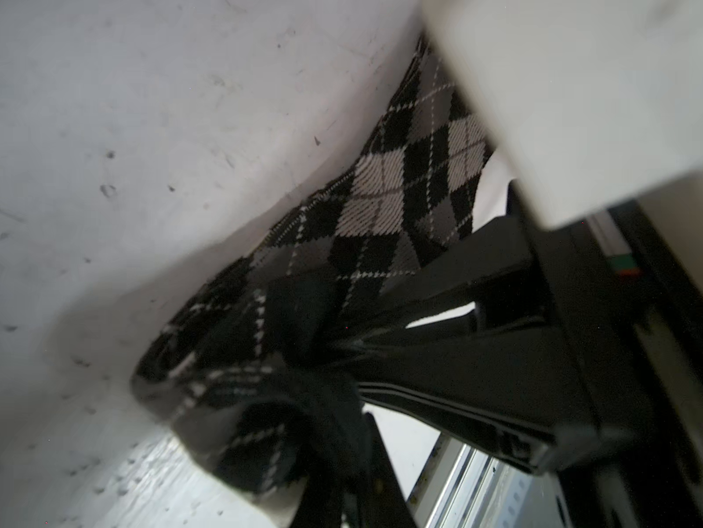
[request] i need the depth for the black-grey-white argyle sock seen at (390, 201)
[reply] Around 13.1 cm
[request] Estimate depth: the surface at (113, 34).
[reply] Around 7.8 cm
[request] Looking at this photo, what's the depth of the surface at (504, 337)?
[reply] Around 7.2 cm
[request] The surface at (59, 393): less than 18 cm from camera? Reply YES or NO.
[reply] YES
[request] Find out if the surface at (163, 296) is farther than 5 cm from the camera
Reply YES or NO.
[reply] YES
